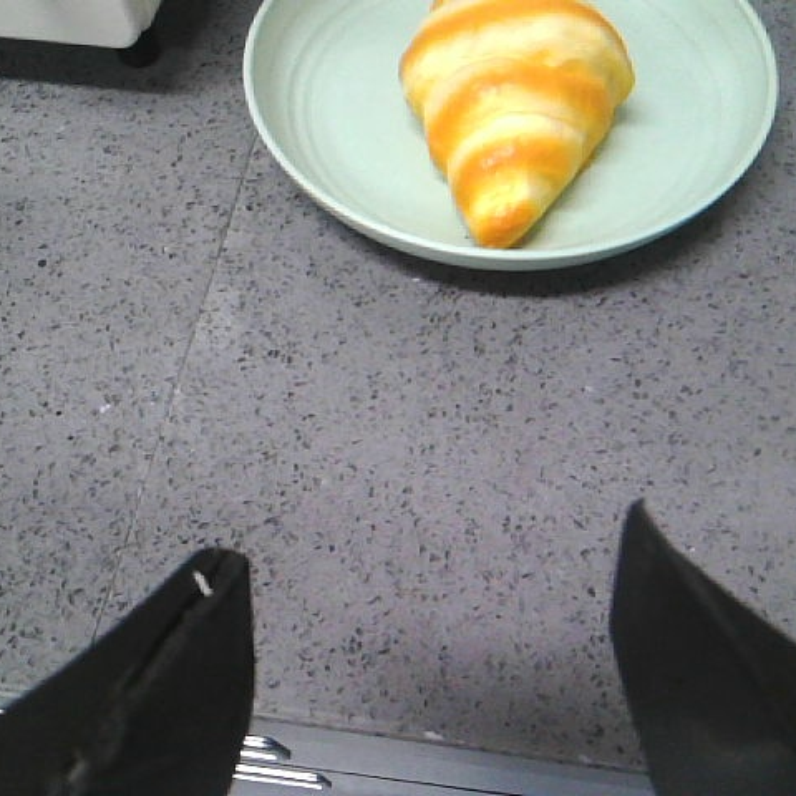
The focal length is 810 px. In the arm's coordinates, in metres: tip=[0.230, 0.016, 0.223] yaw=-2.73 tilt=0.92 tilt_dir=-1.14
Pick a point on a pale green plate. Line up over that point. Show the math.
Pale green plate: at (325, 103)
Going straight down, the gripper lands at: (444, 739)
Offset right in the image ≈ -0.041 m
Offset up in the image ≈ 0.232 m
Image right, in the arm's axes = (cos(yaw), sin(yaw)) = (cos(-2.73), sin(-2.73)) = (-0.916, -0.400)
Image up, in the arm's axes = (-sin(yaw), cos(yaw)) = (0.400, -0.916)
Move = offset right × image right + offset up × image up = -0.041 × (-0.916, -0.400) + 0.232 × (0.400, -0.916) = (0.130, -0.196) m
Goal = tip + move = (0.230, 0.016) + (0.130, -0.196) = (0.360, -0.180) m
Length of the move = √(0.130² + (-0.196)²) = 0.235 m
Lined up to begin with (within 0.02 m)? 0.235 ≥ 0.02, so no
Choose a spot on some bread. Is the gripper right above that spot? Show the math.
Bread: at (513, 83)
Going straight down, the gripper lands at: (444, 739)
Offset right in the image ≈ 0.029 m
Offset up in the image ≈ 0.195 m
Image right, in the arm's axes = (cos(yaw), sin(yaw)) = (cos(-2.73), sin(-2.73)) = (-0.916, -0.400)
Image up, in the arm's axes = (-sin(yaw), cos(yaw)) = (0.400, -0.916)
Move = offset right × image right + offset up × image up = 0.029 × (-0.916, -0.400) + 0.195 × (0.400, -0.916) = (0.051, -0.190) m
Goal = tip + move = (0.230, 0.016) + (0.051, -0.190) = (0.281, -0.174) m
Length of the move = √(0.051² + (-0.190)²) = 0.197 m
Lined up (within 0.02 m)? 0.197 ≥ 0.02, so no
